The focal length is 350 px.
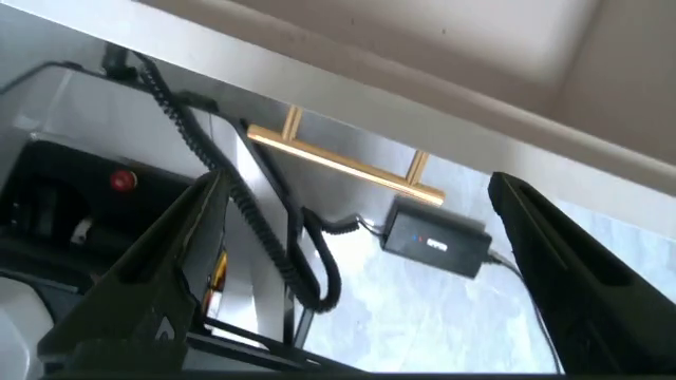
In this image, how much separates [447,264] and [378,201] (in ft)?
0.70

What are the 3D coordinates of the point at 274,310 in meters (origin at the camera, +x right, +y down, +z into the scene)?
(-0.092, 0.182, 0.511)

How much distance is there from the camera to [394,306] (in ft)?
2.60

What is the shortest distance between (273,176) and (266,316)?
0.692 feet

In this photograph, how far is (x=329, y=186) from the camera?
70.8cm

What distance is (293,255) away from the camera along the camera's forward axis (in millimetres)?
504

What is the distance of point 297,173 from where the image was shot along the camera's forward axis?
27.54 inches

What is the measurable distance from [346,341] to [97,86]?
0.71 metres

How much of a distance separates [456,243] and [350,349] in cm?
36.4

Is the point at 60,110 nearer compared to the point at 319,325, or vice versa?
the point at 60,110

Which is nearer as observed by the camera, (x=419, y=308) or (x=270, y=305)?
(x=270, y=305)

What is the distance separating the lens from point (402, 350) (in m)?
0.82

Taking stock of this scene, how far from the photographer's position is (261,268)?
49.2 centimetres

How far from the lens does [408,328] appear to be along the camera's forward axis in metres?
0.81

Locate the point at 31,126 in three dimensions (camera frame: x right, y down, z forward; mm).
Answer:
(-405, -83, 454)

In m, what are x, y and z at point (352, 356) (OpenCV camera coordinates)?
(0.039, 0.406, 0.830)

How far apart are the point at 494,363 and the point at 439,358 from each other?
0.448ft

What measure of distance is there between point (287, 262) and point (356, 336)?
1.391 feet

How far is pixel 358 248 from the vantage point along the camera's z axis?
0.76m

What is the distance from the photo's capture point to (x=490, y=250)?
29.55 inches

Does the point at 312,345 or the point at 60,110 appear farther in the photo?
the point at 312,345
